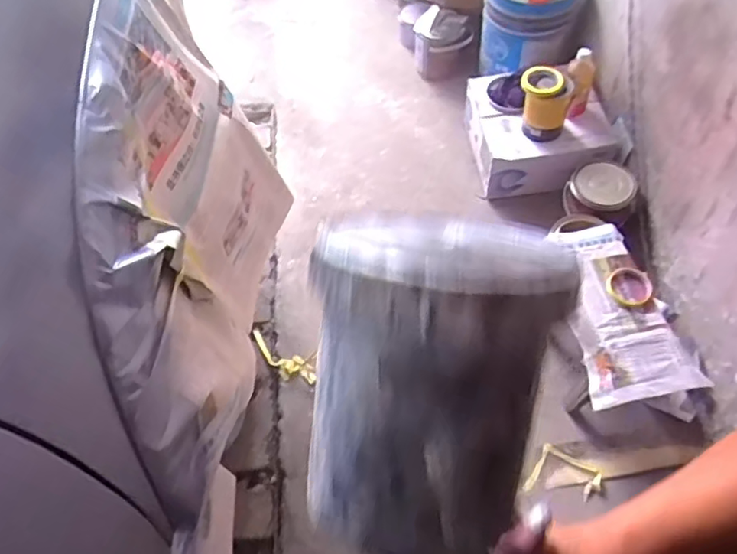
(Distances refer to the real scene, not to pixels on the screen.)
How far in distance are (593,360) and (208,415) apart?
2.498ft

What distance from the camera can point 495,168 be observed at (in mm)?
1594

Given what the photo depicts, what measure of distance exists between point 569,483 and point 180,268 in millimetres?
923

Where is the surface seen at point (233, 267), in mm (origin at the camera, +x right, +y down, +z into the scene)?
(-231, -16, 1014)

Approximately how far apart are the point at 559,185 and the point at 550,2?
0.491 meters

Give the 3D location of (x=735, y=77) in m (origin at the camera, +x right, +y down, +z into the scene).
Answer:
(0.696, -0.377, 1.122)

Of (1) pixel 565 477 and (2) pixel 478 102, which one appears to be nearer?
(1) pixel 565 477

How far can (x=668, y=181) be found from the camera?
1405 mm

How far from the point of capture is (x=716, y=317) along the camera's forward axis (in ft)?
4.084

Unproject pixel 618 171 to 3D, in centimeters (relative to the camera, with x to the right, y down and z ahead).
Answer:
(64.4, -27.0, 152.3)

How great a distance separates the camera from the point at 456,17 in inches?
74.65

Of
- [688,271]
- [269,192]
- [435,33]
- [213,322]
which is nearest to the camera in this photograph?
[213,322]

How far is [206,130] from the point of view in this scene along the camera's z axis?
0.933 m

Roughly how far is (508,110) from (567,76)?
7.48 inches

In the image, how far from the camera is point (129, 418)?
65.2 cm

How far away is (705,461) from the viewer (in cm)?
38.6

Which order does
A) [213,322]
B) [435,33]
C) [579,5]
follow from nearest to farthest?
[213,322]
[579,5]
[435,33]

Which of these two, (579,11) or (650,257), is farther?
(579,11)

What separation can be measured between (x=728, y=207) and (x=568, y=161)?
18.94 inches

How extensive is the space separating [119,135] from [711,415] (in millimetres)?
1312

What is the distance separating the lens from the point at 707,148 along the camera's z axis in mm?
1212

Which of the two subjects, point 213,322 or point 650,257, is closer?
point 213,322

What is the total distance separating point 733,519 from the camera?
1.160 feet
